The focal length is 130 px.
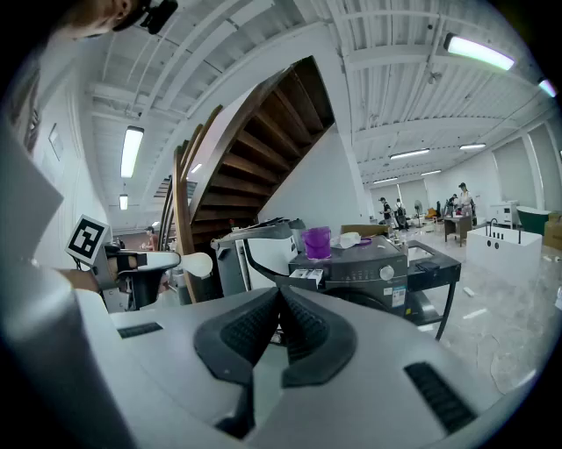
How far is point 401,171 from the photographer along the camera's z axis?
3538 millimetres

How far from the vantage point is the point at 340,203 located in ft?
6.114

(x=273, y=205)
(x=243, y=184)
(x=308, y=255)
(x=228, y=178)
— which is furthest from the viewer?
(x=273, y=205)

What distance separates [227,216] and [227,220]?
0.444 ft

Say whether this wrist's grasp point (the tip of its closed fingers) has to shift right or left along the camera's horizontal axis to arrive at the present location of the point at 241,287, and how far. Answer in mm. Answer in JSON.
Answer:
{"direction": "left", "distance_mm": 319}

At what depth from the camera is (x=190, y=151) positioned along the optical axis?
49.60 inches

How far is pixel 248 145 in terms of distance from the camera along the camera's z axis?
123.8 centimetres

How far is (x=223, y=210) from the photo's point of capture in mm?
1963

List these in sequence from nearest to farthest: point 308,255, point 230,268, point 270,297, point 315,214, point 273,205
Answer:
point 270,297 → point 308,255 → point 230,268 → point 315,214 → point 273,205

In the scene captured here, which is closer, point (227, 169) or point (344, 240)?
point (344, 240)

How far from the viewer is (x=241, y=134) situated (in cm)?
113.0

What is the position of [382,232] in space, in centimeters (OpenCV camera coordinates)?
(112.1, 12.1, 127.9)

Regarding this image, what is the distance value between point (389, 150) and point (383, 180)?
1399 millimetres

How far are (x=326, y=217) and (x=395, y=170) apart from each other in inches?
161.69

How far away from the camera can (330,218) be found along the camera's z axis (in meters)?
1.934

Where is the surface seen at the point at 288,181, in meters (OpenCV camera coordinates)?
(0.101, -0.695, 2.178)

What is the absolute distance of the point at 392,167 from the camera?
3.570m

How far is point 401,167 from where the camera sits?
3.509 m

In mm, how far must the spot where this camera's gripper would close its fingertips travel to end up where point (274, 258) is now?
868

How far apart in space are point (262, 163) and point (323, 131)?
110.9cm

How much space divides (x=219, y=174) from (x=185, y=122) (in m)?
0.746

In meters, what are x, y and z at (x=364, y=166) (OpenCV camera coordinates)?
(2.620, -1.785, 3.639)

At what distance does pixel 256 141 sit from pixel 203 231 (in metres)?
1.427

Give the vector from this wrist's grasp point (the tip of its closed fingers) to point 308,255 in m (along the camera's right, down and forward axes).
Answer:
(0.159, 0.142, 0.641)

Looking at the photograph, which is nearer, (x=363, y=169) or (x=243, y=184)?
(x=243, y=184)

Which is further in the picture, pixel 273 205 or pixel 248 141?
pixel 273 205

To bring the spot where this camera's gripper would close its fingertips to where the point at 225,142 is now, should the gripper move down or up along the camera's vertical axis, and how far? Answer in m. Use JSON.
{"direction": "up", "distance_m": 0.809}
